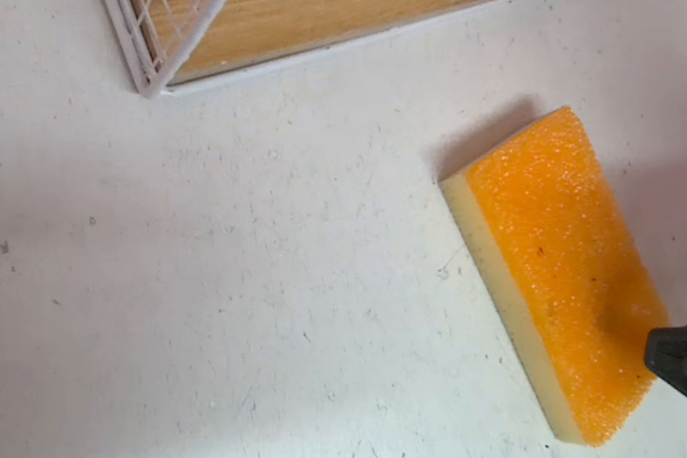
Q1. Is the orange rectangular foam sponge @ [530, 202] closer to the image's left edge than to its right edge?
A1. No

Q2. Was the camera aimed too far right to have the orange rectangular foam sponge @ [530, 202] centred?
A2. No

